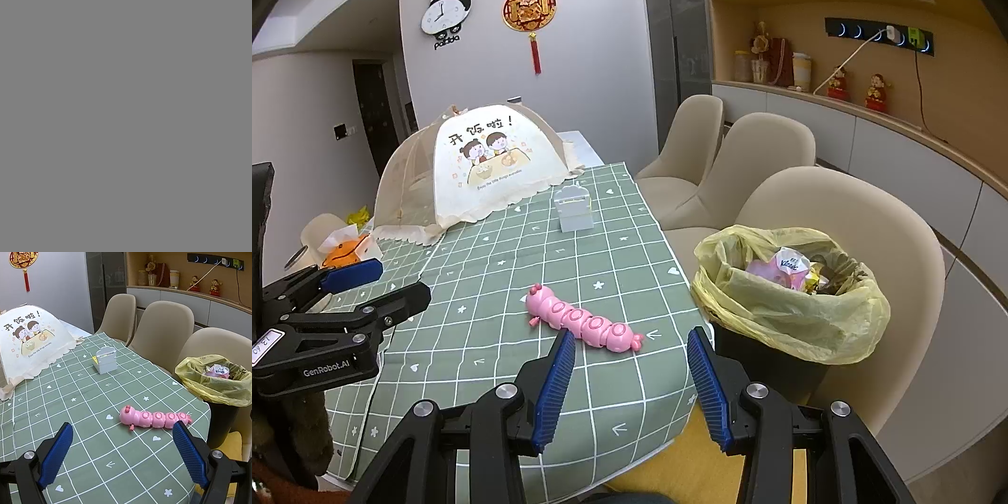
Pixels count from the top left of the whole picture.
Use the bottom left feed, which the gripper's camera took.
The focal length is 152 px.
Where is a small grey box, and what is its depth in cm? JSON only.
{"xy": [105, 360], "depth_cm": 41.9}
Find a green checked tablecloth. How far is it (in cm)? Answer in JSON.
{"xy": [79, 445], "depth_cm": 26.5}
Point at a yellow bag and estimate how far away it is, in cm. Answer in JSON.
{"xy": [215, 386], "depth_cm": 32.3}
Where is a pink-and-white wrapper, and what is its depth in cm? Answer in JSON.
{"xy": [219, 370], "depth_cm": 38.4}
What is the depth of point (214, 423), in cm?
38.6
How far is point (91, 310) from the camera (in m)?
2.02
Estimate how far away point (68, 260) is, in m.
1.39
